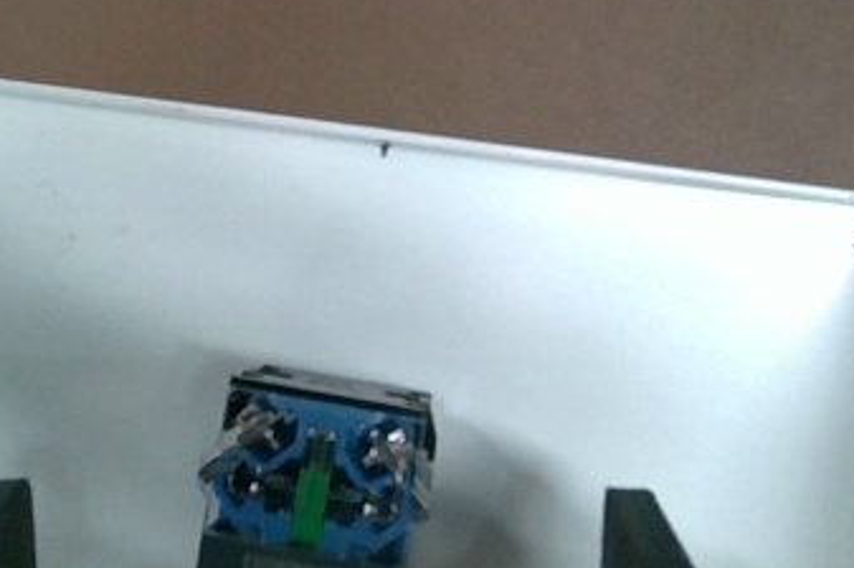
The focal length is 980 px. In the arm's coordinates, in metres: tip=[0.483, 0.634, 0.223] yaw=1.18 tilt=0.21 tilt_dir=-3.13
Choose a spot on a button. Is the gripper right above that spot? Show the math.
Button: at (315, 513)
Going straight down, the gripper lands at: (331, 499)
Offset right in the image ≈ -0.002 m
Offset up in the image ≈ -0.002 m
Image right, in the arm's axes = (cos(yaw), sin(yaw)) = (cos(1.18), sin(1.18)) = (0.381, 0.925)
Image up, in the arm's axes = (-sin(yaw), cos(yaw)) = (-0.925, 0.381)
Move = offset right × image right + offset up × image up = -0.002 × (0.381, 0.925) + (-0.002) × (-0.925, 0.381) = (0.001, -0.003) m
Goal = tip + move = (0.483, 0.634) + (0.001, -0.003) = (0.484, 0.631) m
Distance to move = √(0.001² + (-0.003)²) = 0.003 m
Lined up (within 0.02 m)? 0.003 < 0.02, so yes
